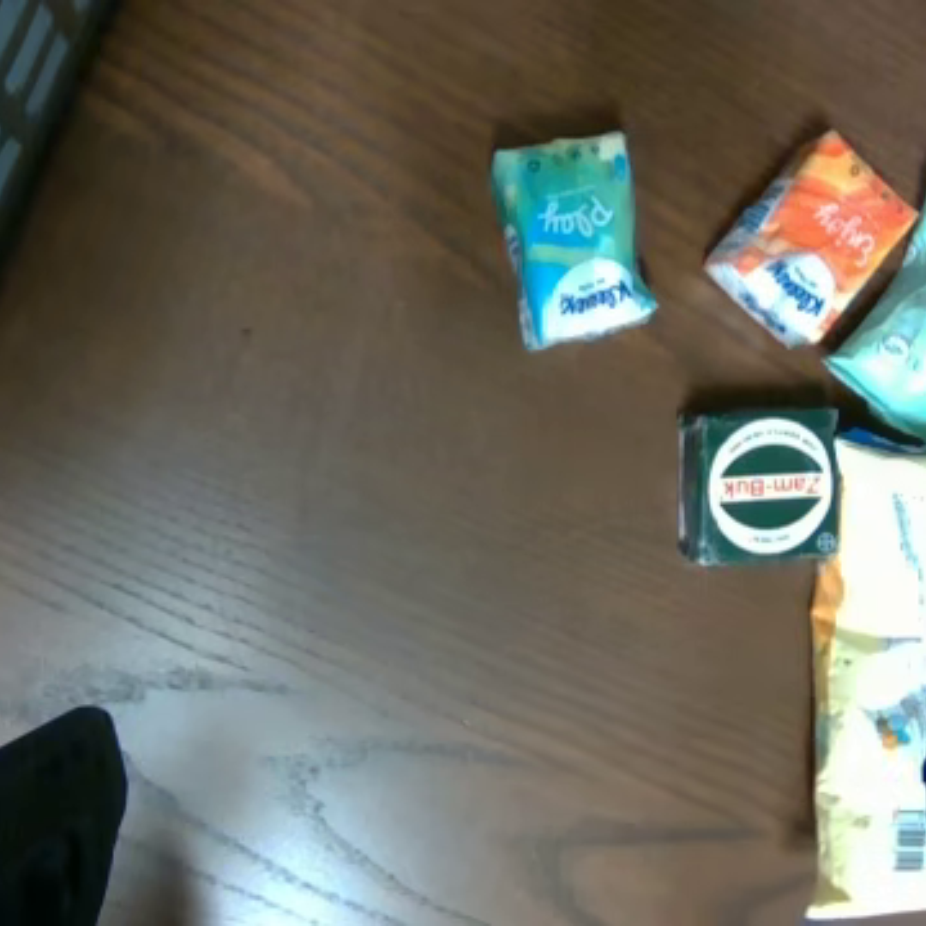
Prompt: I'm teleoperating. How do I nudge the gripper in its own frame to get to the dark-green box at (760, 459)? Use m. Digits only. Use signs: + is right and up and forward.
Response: (0.098, -0.076, 0.236)

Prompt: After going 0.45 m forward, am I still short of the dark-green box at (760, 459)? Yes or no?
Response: no

